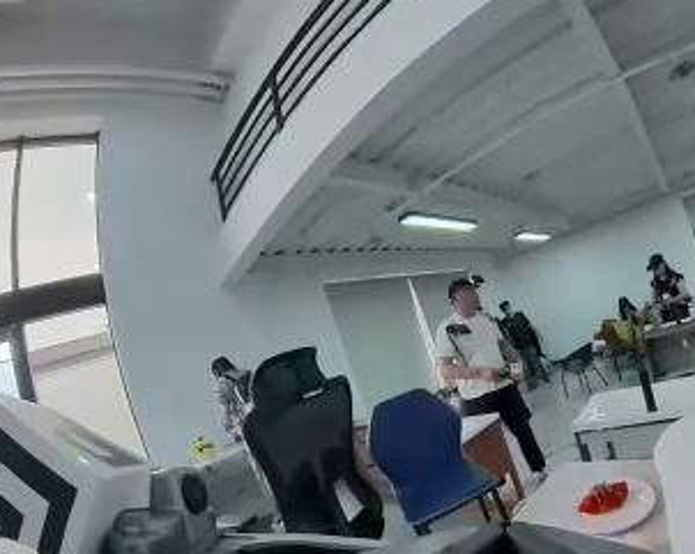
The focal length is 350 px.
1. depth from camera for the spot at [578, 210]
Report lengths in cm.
About 462.5 cm.
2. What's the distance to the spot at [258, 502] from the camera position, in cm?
About 325.9 cm.
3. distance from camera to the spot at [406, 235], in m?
Around 4.756 m.
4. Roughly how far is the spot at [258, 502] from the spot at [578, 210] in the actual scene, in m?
Estimated: 5.761 m.
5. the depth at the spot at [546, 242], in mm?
The depth is 5148 mm.
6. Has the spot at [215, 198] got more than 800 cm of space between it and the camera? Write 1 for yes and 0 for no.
0
